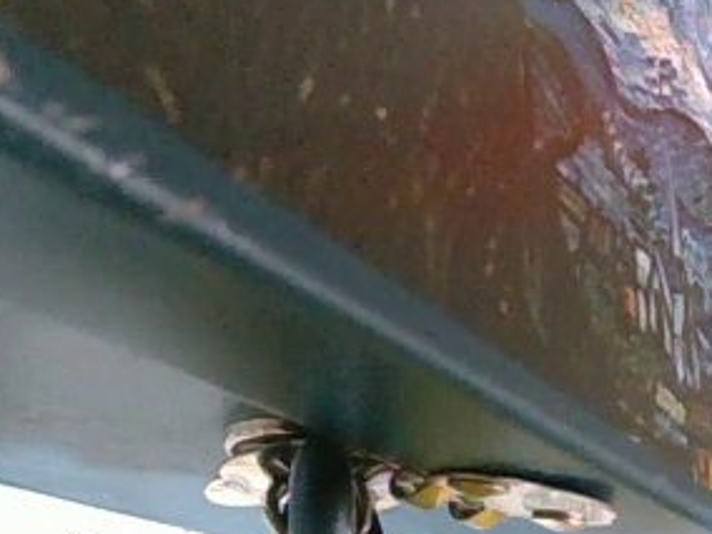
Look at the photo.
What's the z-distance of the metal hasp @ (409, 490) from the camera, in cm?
The camera is 8.8 cm from the metal hasp @ (409, 490).
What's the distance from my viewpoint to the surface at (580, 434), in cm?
The camera is 7.7 cm from the surface at (580, 434).
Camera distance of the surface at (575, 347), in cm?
About 7.8 cm.
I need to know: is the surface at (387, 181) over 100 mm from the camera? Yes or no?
no
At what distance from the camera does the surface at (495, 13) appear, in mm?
The depth is 79 mm.
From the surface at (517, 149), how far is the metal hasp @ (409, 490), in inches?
Best guess: 1.3 in.
